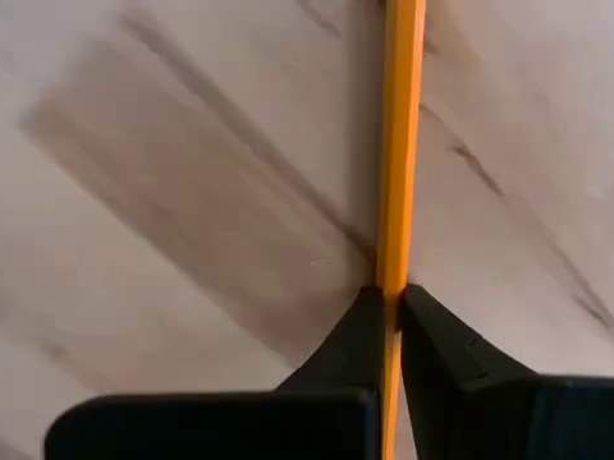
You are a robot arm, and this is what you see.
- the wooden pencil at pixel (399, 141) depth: 8.9 cm
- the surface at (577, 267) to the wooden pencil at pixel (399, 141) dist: 6.4 cm
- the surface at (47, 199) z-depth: 10.7 cm
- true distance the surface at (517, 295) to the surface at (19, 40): 13.4 cm
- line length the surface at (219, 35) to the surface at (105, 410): 7.8 cm
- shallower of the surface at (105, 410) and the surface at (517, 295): The surface at (105, 410)
